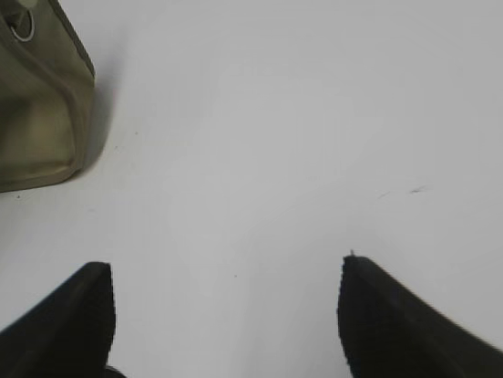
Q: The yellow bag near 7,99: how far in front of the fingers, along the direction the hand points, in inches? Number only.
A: 11.8
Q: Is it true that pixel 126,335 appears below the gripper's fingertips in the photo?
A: yes
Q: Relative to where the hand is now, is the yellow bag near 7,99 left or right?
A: left
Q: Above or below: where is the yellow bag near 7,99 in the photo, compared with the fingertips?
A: above
